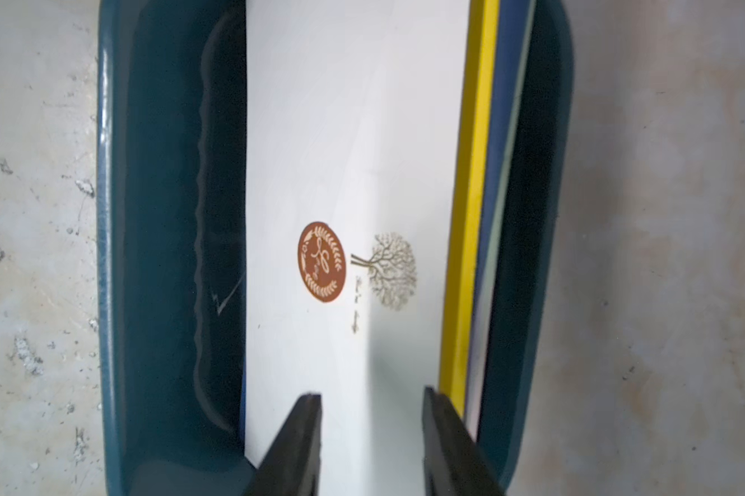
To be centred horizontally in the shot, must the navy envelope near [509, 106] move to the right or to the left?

left

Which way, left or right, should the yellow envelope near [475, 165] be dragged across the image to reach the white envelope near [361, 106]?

left

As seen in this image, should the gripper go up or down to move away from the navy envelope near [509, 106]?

down

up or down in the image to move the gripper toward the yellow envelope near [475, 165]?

up

